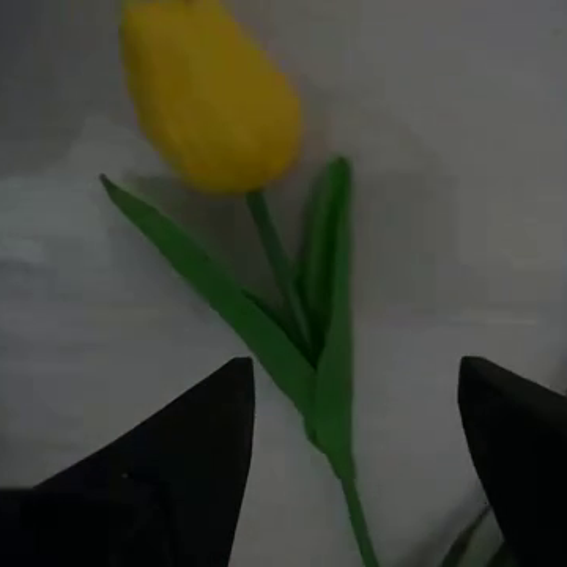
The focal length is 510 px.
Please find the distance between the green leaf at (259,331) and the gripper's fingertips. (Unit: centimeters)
approx. 5.7 cm

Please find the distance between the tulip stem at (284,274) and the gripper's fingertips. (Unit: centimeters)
approx. 5.4 cm

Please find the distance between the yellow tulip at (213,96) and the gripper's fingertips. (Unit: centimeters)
approx. 6.7 cm

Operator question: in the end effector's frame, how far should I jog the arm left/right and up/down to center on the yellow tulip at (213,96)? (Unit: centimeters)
left by 3.1 cm and up by 5.7 cm

